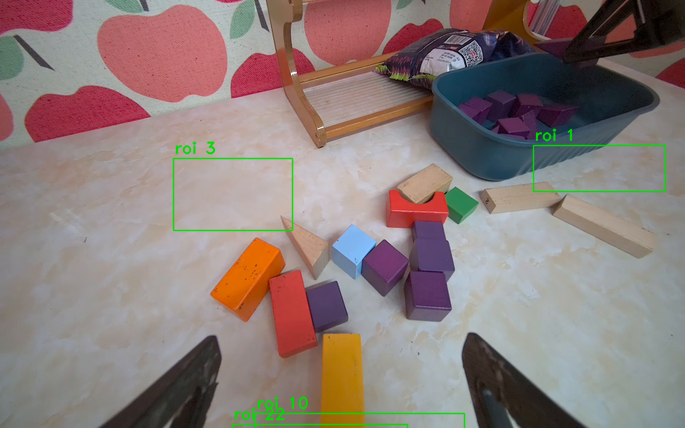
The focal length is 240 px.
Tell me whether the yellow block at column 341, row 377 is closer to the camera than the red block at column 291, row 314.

yep

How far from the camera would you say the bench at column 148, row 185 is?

~319 millimeters

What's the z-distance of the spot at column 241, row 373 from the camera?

~187 millimeters

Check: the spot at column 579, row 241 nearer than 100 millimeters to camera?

nope

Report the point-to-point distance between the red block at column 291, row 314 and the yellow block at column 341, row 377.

~58 millimeters

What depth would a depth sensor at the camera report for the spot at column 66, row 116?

~413 millimeters

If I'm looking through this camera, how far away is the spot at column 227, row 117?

~412 millimeters

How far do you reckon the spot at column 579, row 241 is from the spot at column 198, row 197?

~430 millimeters

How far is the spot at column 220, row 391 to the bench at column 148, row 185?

~266 millimeters

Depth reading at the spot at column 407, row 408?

~171 millimeters

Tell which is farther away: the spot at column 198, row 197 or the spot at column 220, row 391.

the spot at column 198, row 197

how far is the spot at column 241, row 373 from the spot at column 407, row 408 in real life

~126 millimeters

